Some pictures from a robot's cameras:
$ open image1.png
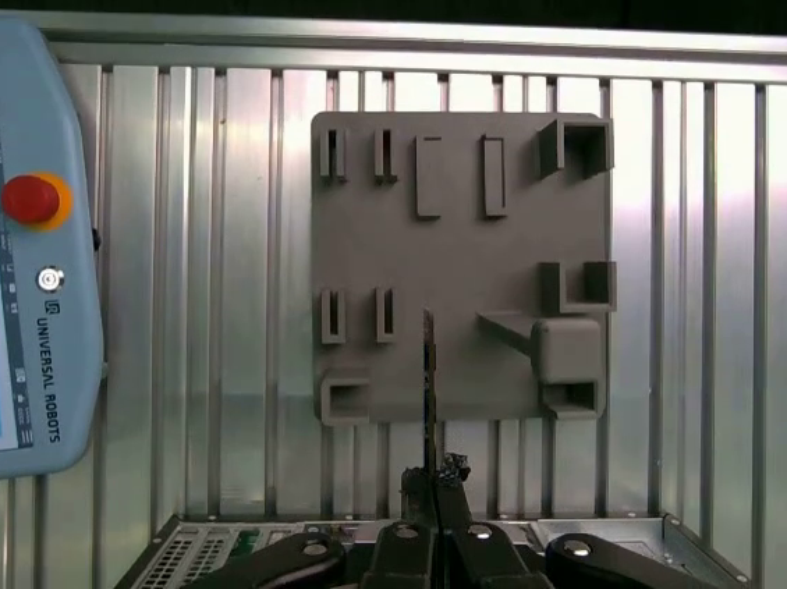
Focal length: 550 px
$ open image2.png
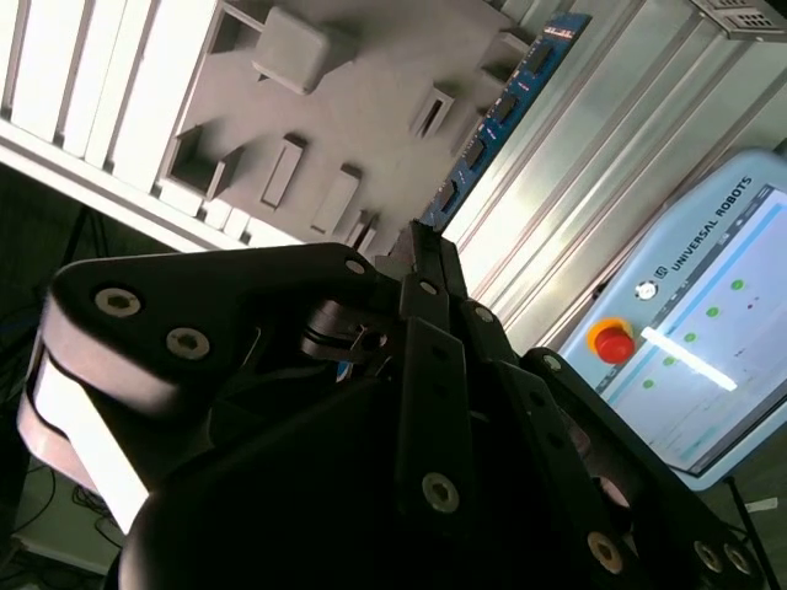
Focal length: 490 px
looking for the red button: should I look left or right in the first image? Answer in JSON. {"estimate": "left"}
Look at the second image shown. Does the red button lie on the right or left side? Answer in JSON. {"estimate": "right"}
